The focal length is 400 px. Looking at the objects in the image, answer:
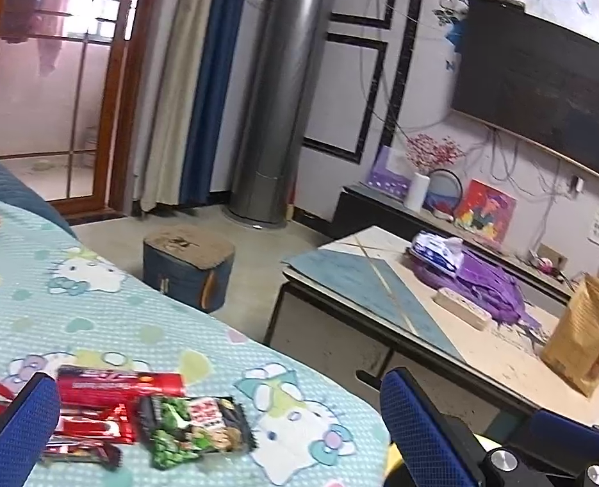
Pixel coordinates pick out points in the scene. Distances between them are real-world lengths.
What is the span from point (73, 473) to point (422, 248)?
42.26 inches

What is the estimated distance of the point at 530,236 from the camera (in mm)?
1976

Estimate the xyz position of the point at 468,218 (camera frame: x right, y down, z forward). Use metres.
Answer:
(0.965, -0.149, 2.092)

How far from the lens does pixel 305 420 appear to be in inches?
11.34

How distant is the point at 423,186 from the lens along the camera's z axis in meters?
2.04

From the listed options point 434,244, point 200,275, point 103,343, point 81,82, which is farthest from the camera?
point 81,82

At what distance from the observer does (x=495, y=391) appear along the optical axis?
2.333ft

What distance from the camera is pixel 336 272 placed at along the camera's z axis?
0.99 m

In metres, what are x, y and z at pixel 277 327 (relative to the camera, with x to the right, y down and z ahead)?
(-0.054, 0.210, 0.976)

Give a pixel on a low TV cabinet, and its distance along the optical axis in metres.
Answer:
(368, 206), 2.028 metres

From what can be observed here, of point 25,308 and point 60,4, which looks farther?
point 60,4

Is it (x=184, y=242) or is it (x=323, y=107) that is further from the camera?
(x=323, y=107)

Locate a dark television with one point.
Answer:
(554, 100)

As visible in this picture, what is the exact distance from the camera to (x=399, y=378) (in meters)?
0.10

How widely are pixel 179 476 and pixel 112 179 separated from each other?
2.15 meters

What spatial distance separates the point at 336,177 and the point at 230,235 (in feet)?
2.67

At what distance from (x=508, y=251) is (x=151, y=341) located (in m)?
2.14

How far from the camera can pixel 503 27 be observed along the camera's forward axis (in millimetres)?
1788

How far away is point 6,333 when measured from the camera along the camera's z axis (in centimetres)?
26.5
